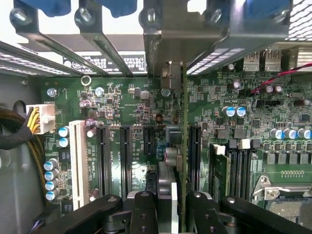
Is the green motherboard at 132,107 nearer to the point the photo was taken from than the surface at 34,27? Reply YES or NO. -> NO
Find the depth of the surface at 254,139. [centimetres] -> About 16.0 centimetres.
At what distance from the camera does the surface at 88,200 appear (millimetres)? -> It's roughly 171 millimetres from the lens.
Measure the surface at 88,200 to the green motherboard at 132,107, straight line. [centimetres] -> Roughly 9.3 centimetres.
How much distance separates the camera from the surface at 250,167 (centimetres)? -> Looks like 17.5 centimetres.
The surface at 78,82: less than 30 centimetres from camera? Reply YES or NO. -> YES
